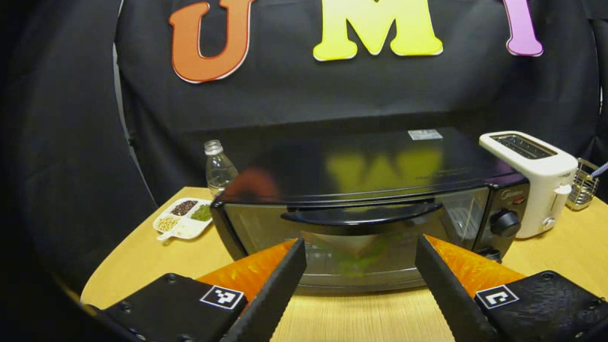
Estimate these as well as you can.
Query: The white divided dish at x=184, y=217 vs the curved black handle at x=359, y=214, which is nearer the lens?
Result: the curved black handle
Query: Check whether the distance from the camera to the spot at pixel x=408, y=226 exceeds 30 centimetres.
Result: no
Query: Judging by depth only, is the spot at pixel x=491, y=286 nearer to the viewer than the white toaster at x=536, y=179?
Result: yes
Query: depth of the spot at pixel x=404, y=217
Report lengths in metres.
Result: 0.173 metres
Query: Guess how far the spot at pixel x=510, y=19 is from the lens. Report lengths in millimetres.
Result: 338 millimetres
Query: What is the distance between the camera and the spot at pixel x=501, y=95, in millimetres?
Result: 453 millimetres
